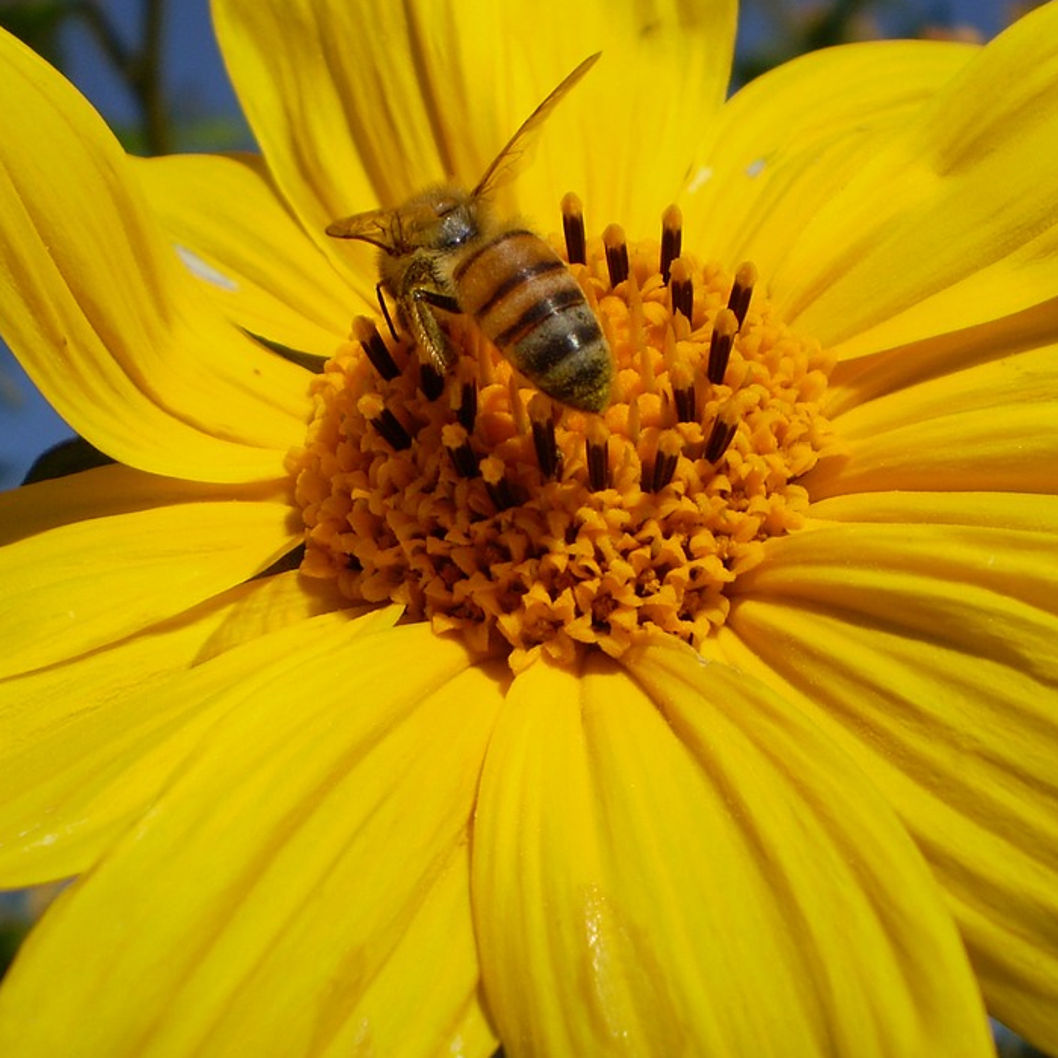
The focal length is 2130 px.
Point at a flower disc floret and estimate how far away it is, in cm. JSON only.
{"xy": [569, 477], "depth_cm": 9.4}
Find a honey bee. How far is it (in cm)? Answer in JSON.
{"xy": [492, 279], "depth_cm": 10.0}
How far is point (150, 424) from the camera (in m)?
0.096
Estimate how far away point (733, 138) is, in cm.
10.8
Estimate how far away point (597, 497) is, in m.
0.092
